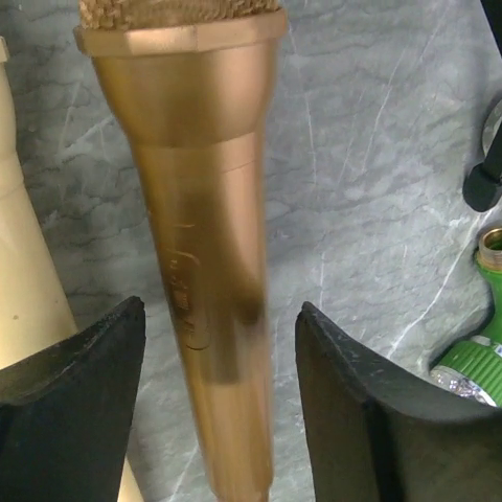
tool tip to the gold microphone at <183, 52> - 87 mm
